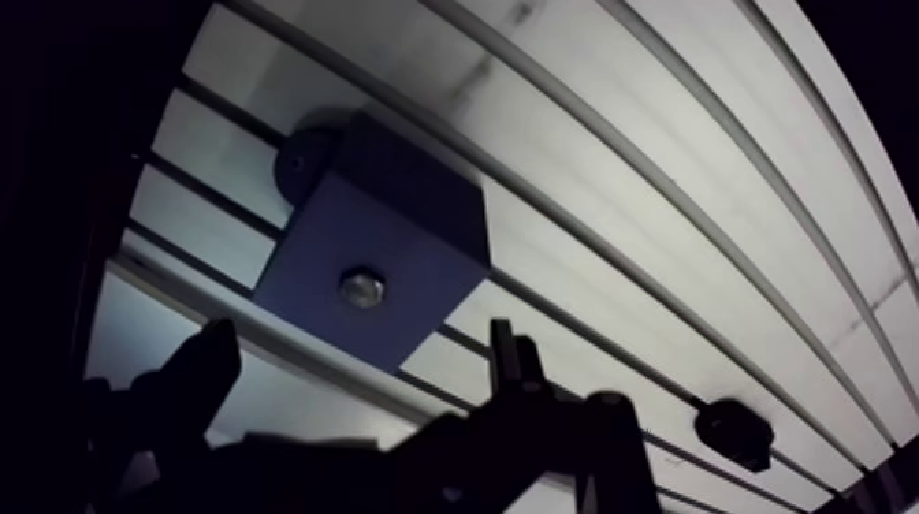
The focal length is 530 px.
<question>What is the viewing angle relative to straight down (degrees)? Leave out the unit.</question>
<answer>34</answer>
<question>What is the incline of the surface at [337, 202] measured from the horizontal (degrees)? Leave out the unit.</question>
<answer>2</answer>
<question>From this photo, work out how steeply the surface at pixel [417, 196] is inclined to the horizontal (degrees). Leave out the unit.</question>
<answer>89</answer>
